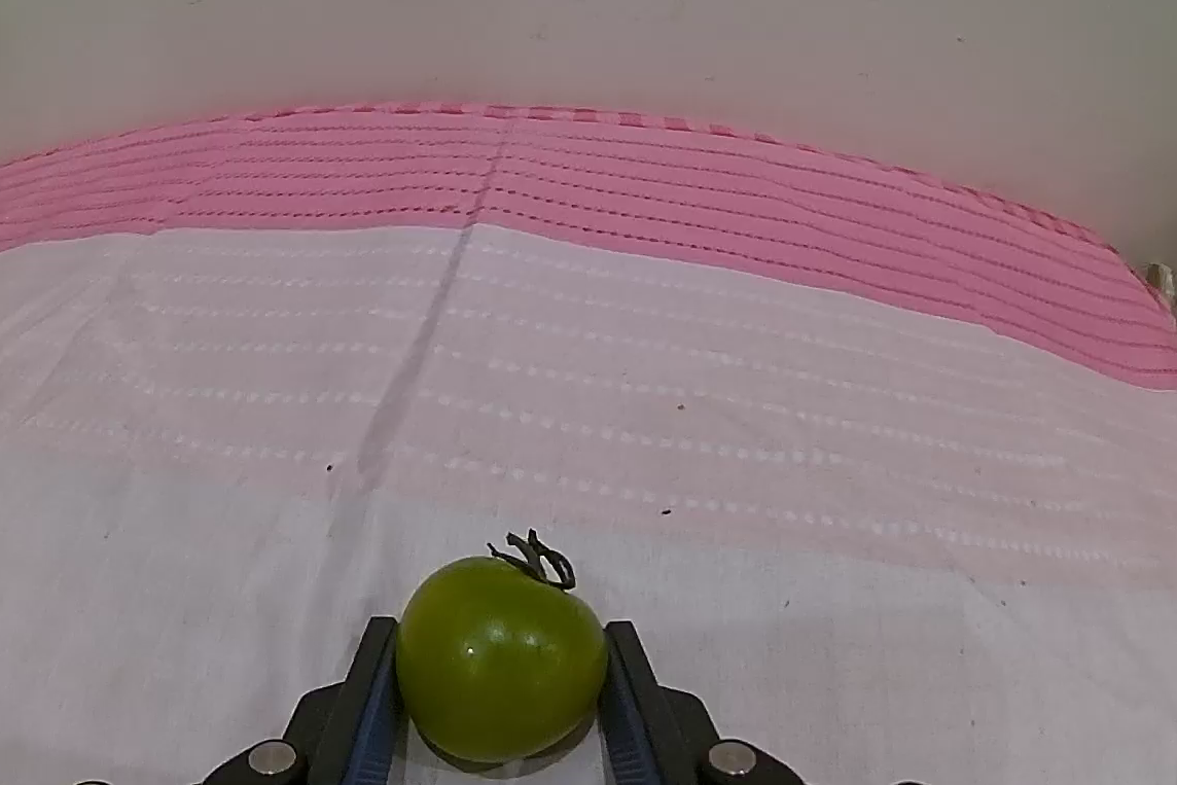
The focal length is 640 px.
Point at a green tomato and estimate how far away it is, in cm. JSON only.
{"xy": [500, 656], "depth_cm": 9.7}
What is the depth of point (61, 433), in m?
0.165
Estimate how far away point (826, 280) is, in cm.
22.2
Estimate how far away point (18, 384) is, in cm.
18.0
